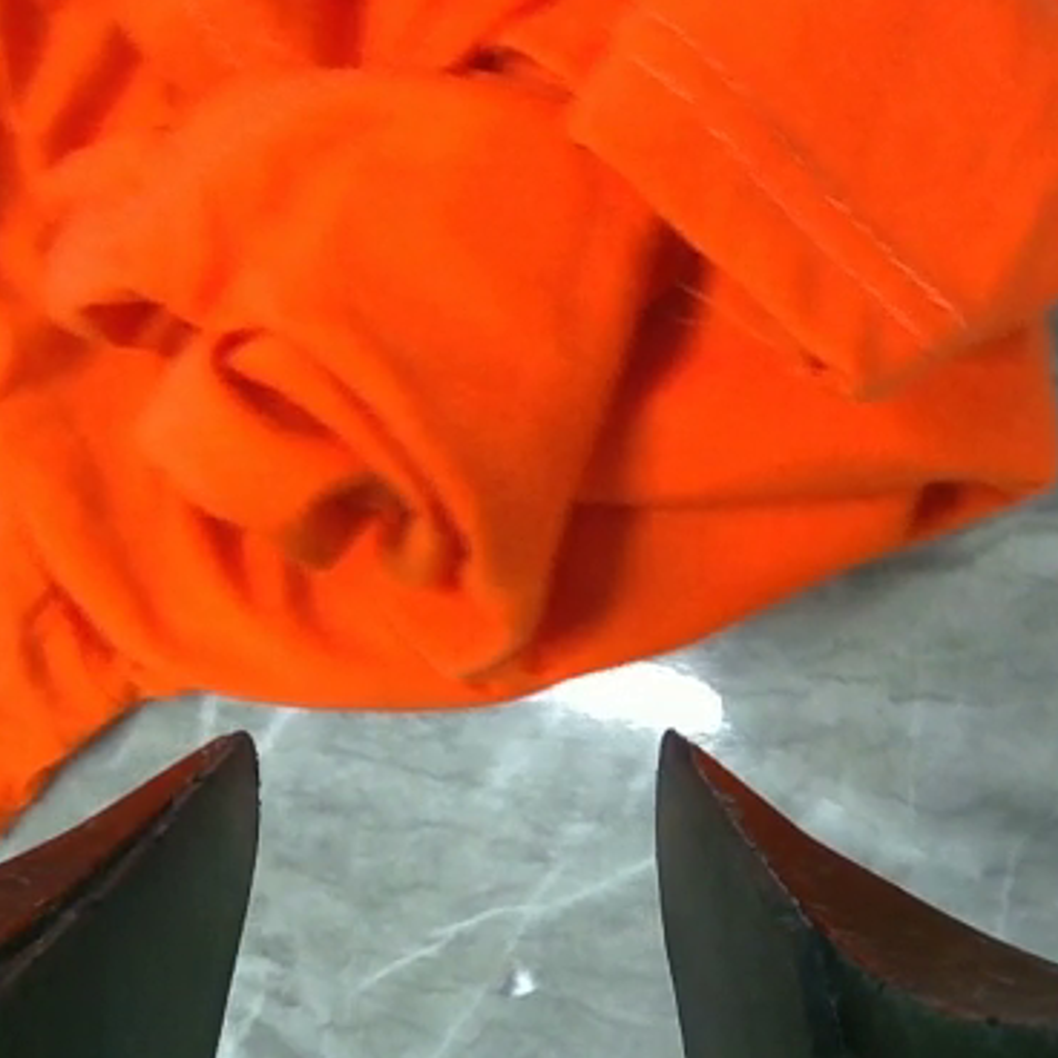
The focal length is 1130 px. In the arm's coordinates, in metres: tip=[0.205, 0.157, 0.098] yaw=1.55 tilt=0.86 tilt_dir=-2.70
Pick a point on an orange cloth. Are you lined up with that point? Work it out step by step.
Orange cloth: at (300, 323)
Spot straight below the gripper: (676, 669)
Gap right in the image ≈ -0.032 m
Gap up in the image ≈ 0.061 m
Image right, in the arm's axes = (cos(yaw), sin(yaw)) = (cos(1.55), sin(1.55)) = (0.021, 1.000)
Image up, in the arm's axes = (-sin(yaw), cos(yaw)) = (-1.000, 0.021)
Move = gap right × image right + gap up × image up = -0.032 × (0.021, 1.000) + 0.061 × (-1.000, 0.021) = (-0.062, -0.031) m
Target = tip + move = (0.205, 0.157) + (-0.062, -0.031) = (0.143, 0.126) m
Distance to move = √((-0.062)² + (-0.031)²) = 0.069 m
Lined up (within 0.02 m)? 0.069 ≥ 0.02, so no
